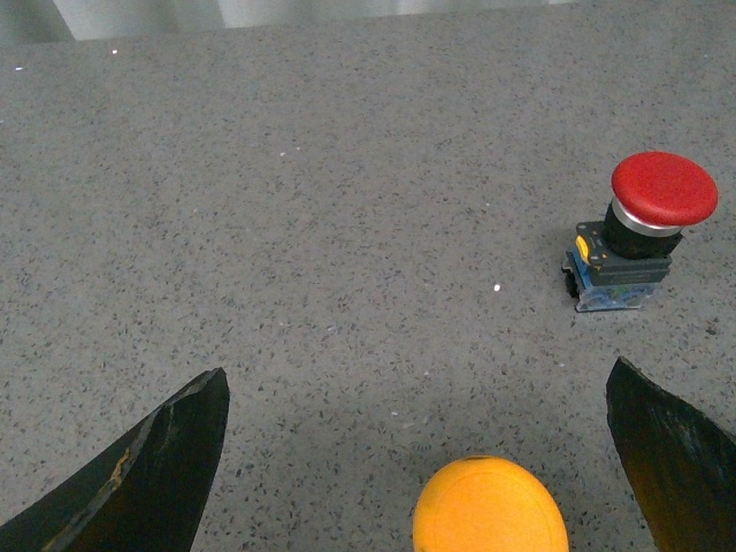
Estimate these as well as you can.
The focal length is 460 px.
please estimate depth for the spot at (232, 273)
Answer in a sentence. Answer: The camera is separated from the spot at (232, 273) by 256mm.
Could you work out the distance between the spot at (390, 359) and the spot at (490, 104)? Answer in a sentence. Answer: The spot at (390, 359) and the spot at (490, 104) are 223mm apart.
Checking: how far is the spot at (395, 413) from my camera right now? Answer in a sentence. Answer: Relative to the camera, the spot at (395, 413) sits at a depth of 204mm.
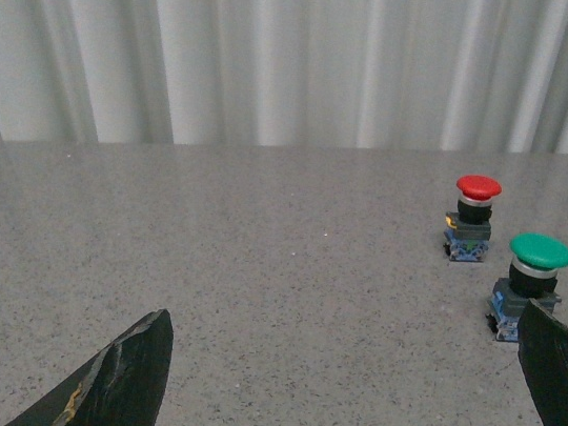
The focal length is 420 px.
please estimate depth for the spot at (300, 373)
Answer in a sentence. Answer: The camera is separated from the spot at (300, 373) by 274mm.
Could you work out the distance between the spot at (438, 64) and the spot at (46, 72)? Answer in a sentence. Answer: The spot at (438, 64) and the spot at (46, 72) are 628mm apart.
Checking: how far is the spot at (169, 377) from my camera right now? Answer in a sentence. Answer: Relative to the camera, the spot at (169, 377) sits at a depth of 273mm.
